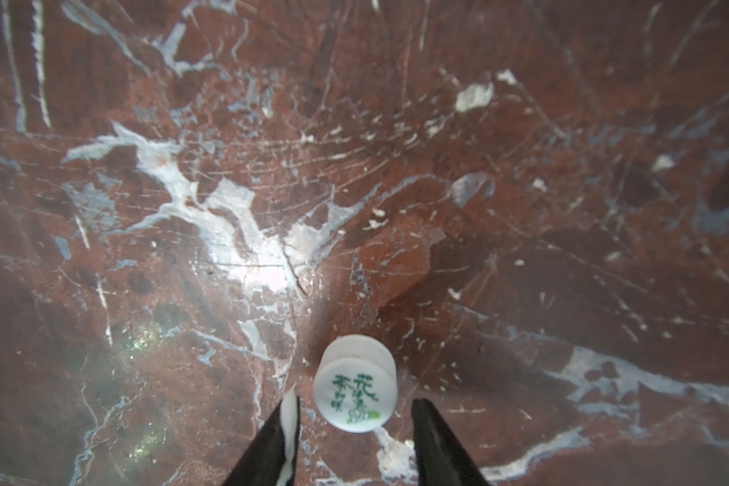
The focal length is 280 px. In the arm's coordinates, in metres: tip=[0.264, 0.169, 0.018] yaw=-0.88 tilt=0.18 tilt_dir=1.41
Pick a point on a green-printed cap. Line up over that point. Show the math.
Green-printed cap: pixel (354, 394)
Spot straight below the gripper: (355, 410)
Offset right in the image ≈ 0.000 m
Offset up in the image ≈ 0.006 m
Image right, in the arm's axes = (cos(yaw), sin(yaw)) = (cos(-0.88), sin(-0.88)) = (0.637, -0.771)
Image up, in the arm's axes = (-sin(yaw), cos(yaw)) = (0.771, 0.637)
Move = offset right · image right + offset up · image up = 0.000 · (0.637, -0.771) + 0.006 · (0.771, 0.637) = (0.005, 0.004) m
Goal = tip + move = (0.264, 0.169) + (0.005, 0.004) = (0.269, 0.173) m
Distance to move = √(0.005² + 0.004²) = 0.006 m
Lined up before moving (within 0.02 m)? 0.006 < 0.02, so yes
